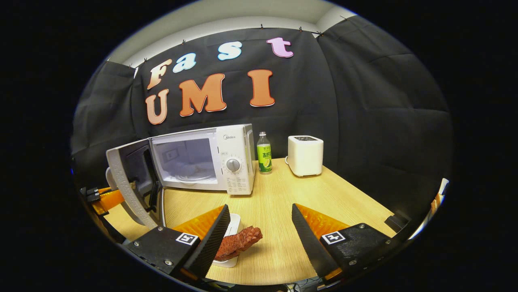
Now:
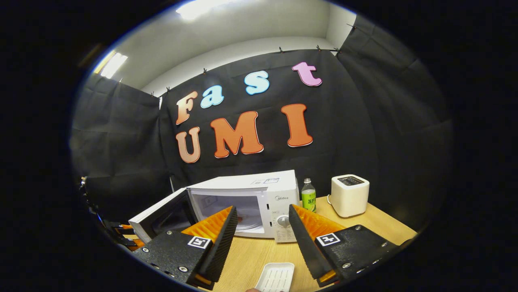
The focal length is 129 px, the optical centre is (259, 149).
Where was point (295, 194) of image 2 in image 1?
[241, 133]
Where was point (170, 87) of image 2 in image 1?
[148, 58]
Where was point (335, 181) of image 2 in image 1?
[291, 139]
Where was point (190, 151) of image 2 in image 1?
[157, 113]
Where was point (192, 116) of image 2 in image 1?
[163, 80]
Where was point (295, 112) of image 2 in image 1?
[260, 76]
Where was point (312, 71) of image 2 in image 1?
[286, 45]
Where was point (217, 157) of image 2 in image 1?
[182, 116]
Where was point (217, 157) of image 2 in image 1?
[182, 115]
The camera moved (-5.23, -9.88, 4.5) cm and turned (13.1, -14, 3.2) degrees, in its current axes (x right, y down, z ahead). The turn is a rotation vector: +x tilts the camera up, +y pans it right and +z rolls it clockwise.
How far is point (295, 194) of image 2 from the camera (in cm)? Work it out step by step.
Match in image 1: (241, 133)
Lens distortion: too large to triangulate
Estimated depth ≈ 30.5 cm
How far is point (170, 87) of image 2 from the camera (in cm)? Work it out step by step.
Match in image 1: (148, 58)
Lens distortion: too large to triangulate
Estimated depth ≈ 119.4 cm
